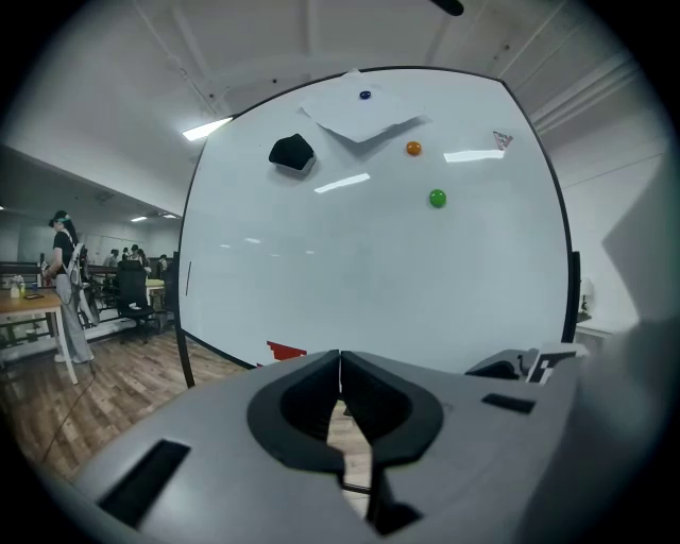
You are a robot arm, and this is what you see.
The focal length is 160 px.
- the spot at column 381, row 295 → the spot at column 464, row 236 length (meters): 0.182
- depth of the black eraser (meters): 0.295
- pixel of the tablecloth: not in this picture
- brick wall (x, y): no brick wall visible
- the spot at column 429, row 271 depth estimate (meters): 0.253
